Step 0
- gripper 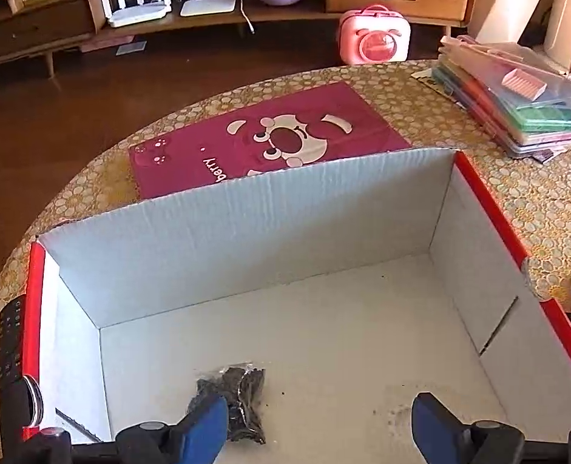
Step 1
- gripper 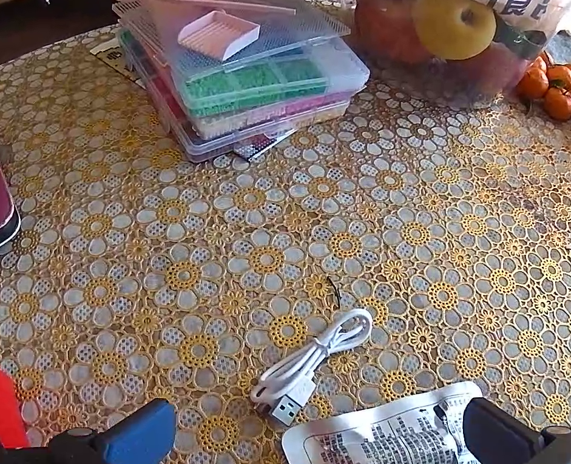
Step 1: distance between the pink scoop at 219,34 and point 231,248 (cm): 15.5
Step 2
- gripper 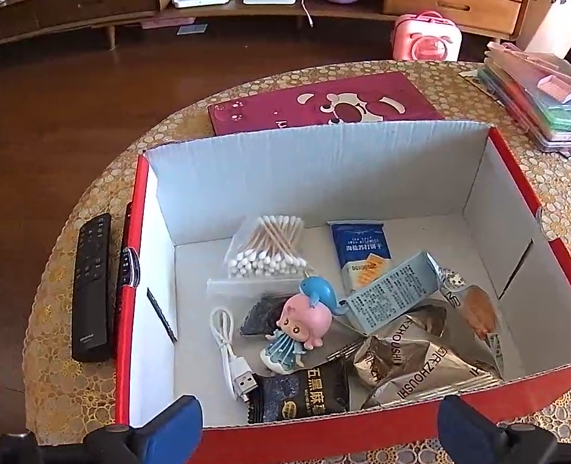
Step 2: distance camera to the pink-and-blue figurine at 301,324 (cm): 29.7
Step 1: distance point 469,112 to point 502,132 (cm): 3.4
